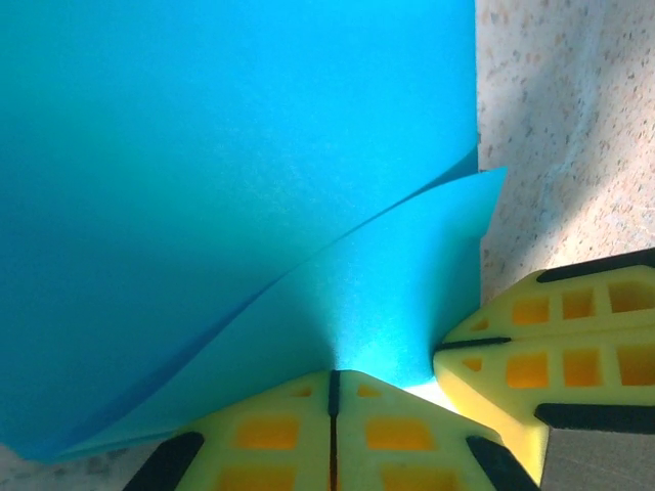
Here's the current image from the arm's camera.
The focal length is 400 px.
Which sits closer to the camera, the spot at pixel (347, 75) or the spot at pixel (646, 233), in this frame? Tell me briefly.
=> The spot at pixel (347, 75), I think.
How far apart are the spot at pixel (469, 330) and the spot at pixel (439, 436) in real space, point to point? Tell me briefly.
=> I'd say 6 cm.
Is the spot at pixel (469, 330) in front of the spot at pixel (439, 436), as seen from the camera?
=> No
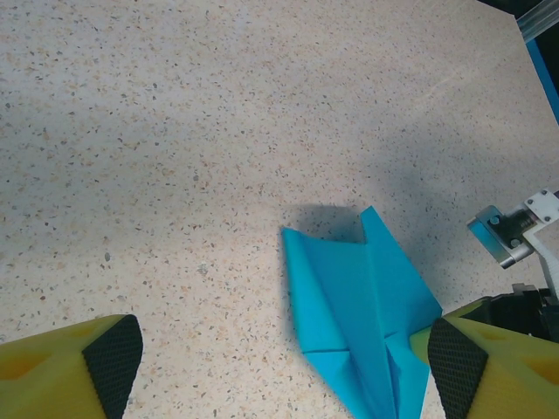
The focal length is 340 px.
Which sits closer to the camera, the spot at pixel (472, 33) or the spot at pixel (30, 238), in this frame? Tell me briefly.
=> The spot at pixel (30, 238), I think.
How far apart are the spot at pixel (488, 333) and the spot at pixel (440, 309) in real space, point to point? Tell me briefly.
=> I'd say 25 cm.
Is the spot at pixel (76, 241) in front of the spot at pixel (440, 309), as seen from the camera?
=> Yes
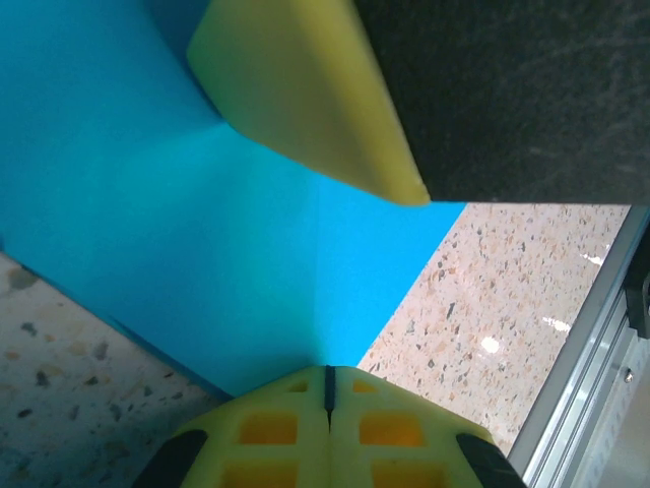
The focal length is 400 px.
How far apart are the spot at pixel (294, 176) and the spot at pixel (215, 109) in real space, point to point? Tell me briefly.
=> I'd say 2 cm.
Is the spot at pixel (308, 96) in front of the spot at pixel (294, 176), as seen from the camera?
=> Yes
